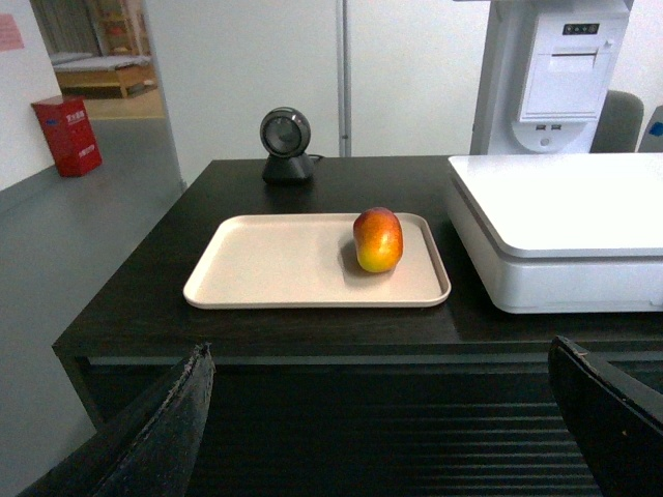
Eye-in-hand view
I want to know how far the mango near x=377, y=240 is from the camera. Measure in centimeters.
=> 48.3cm
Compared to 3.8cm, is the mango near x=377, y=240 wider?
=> yes
